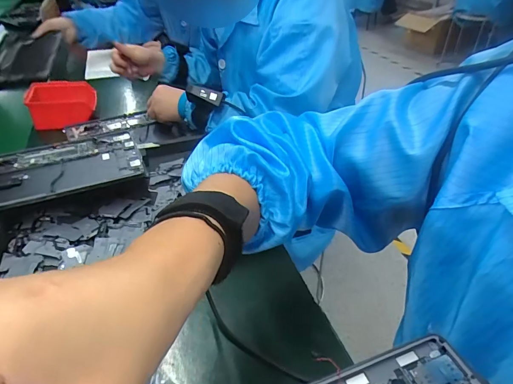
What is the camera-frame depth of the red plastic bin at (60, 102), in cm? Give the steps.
Edge pixels: (23, 104), (97, 99)
Actual size across the line of sight ≈ 16.8 cm
Size in the image = √((97 - 23)² + (104 - 99)²) = 74 px
Focal length ≈ 340 px
Depth = focal length × actual size / size in the image = 340 × 16.8 / 74 = 77.2 cm
